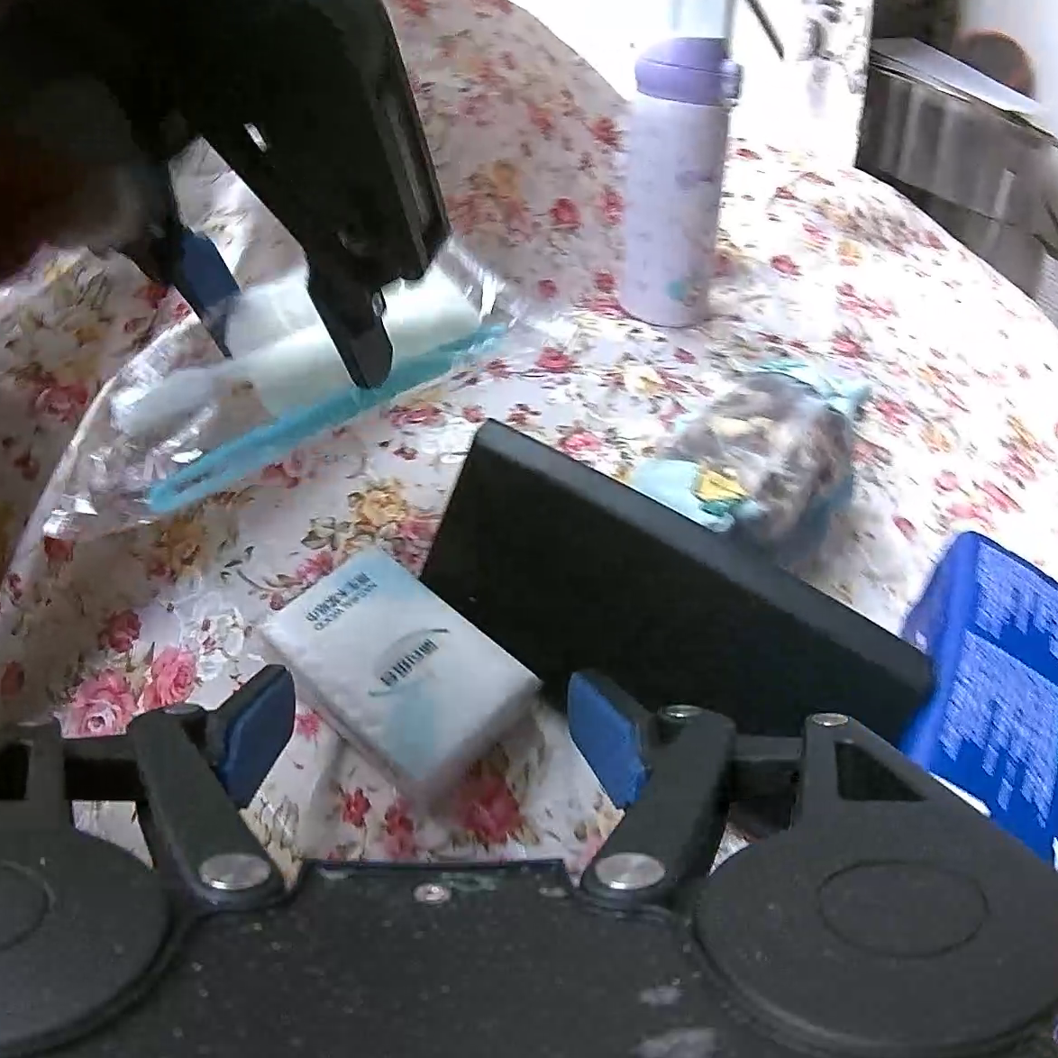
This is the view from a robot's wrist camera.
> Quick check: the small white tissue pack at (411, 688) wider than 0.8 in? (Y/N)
Y.
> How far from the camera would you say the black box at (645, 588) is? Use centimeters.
The black box at (645, 588) sits about 18.8 cm away.
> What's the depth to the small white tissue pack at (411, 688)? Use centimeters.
18.7 cm or so.
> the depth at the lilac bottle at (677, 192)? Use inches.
Approximately 13.2 in.
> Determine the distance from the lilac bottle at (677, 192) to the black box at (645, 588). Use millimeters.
I'd say 264 mm.
